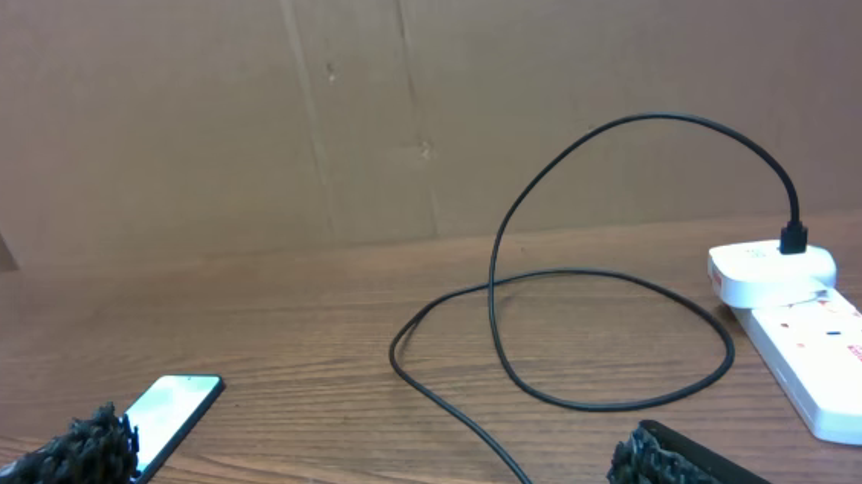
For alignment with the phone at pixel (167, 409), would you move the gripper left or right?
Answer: Left
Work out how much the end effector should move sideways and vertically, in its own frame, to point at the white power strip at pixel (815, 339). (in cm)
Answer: Right 27.3 cm / down 10.6 cm
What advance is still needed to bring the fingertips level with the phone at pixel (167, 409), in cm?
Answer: 26.0 cm
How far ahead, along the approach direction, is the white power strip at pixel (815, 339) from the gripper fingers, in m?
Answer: 0.197 m
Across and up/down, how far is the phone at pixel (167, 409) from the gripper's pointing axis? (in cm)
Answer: Left 19.2 cm / down 22.1 cm
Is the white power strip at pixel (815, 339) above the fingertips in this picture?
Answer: Yes
